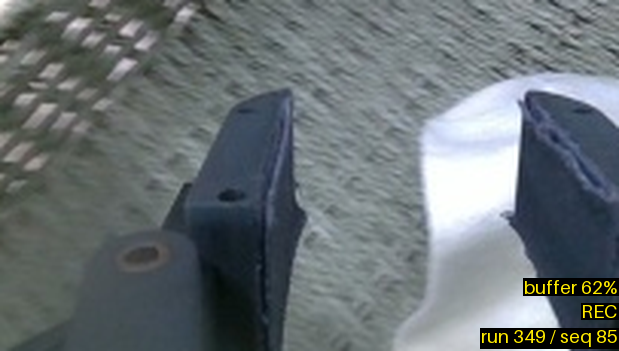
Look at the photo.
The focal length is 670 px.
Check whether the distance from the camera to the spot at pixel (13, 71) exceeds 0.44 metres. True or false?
false
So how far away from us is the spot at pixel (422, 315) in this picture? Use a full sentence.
In camera coordinates, the spot at pixel (422, 315) has a depth of 0.167 metres.
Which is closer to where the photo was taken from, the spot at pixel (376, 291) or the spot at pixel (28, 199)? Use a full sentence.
Of the spot at pixel (376, 291) and the spot at pixel (28, 199), the one in front from the camera's view is the spot at pixel (376, 291).
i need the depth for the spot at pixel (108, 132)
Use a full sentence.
The image puts the spot at pixel (108, 132) at a depth of 0.233 metres.
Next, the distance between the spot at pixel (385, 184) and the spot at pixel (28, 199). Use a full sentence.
From the spot at pixel (385, 184) to the spot at pixel (28, 199) it is 0.121 metres.
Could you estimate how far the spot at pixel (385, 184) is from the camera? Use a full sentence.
The depth of the spot at pixel (385, 184) is 0.206 metres.
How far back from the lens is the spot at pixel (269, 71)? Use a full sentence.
By my estimate, the spot at pixel (269, 71) is 0.226 metres from the camera.
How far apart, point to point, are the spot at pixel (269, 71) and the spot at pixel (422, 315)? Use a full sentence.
The real-world distance between the spot at pixel (269, 71) and the spot at pixel (422, 315) is approximately 0.101 metres.
